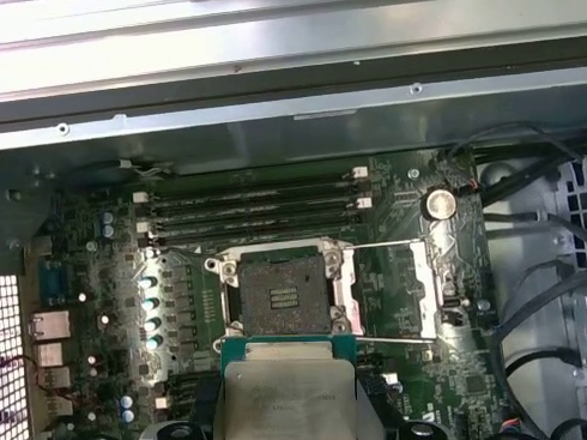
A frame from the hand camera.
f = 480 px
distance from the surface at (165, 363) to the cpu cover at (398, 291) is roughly 16.5 cm
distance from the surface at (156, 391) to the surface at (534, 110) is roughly 27.7 cm
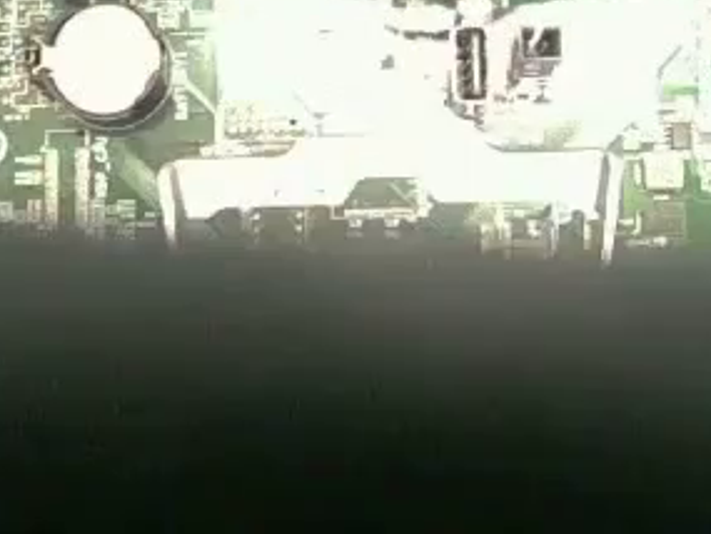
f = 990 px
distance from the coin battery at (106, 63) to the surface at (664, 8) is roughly 10.2 cm
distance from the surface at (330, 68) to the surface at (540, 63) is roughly 3.8 cm
